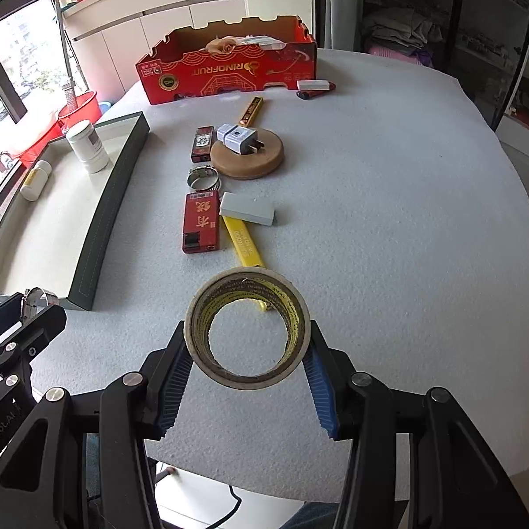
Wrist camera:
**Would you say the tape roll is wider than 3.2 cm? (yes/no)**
Yes

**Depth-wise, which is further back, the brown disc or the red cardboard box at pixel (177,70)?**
The red cardboard box

